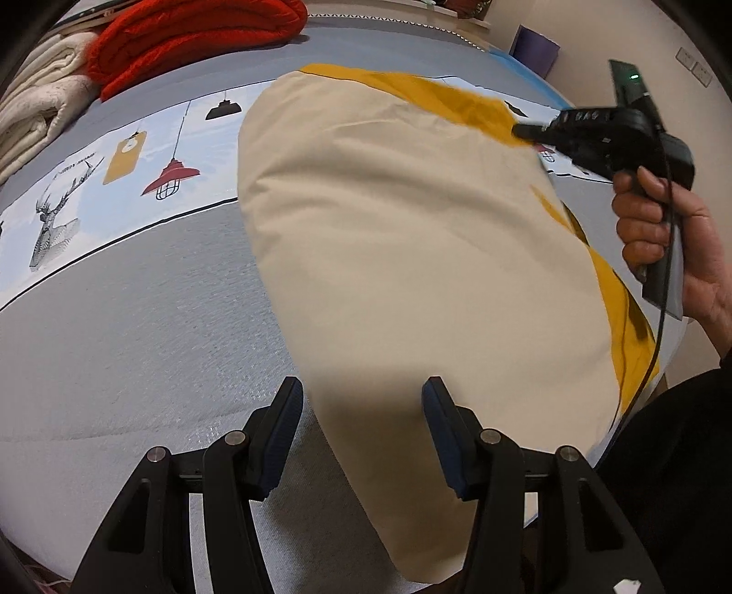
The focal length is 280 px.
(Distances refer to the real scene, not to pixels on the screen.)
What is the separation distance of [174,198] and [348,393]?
0.911 feet

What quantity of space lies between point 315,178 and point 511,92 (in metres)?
0.755

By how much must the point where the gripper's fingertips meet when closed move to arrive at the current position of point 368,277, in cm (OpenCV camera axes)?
(0.2, -5.1, 0.1)

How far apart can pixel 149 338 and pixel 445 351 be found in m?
0.221

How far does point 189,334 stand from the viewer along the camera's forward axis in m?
0.189

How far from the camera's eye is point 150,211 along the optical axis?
22.5 centimetres

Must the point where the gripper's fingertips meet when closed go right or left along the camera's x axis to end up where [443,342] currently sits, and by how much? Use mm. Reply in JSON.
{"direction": "right", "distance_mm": 37}

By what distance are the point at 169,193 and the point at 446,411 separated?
0.329 metres

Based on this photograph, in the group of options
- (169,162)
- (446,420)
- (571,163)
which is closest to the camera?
(446,420)

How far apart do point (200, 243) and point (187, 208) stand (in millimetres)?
57

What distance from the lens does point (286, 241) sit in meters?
0.135

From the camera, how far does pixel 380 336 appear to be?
0.411 ft

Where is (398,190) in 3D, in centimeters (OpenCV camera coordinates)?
(1.9, -6.8, 14.6)

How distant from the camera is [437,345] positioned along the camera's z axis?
0.128 metres

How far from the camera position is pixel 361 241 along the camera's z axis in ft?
0.448

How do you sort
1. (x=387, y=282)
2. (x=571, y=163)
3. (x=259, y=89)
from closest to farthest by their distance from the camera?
(x=387, y=282)
(x=259, y=89)
(x=571, y=163)

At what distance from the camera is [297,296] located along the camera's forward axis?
0.425 feet

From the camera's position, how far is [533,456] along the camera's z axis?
0.215 feet

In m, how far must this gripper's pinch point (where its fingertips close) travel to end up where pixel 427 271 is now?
0.063

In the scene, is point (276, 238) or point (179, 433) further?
point (179, 433)

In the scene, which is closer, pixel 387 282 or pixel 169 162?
pixel 387 282

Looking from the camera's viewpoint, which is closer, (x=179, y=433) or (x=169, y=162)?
(x=179, y=433)

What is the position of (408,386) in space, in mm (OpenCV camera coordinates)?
(20, 34, 123)

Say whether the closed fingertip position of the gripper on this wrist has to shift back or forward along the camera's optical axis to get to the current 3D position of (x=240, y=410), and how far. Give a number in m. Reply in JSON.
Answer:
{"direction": "forward", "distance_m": 0.047}

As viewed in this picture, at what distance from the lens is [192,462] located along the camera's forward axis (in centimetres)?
6.3

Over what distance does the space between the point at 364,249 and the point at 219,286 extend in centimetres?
13.9

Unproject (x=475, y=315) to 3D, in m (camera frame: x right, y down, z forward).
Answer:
(0.055, 0.002, 0.132)
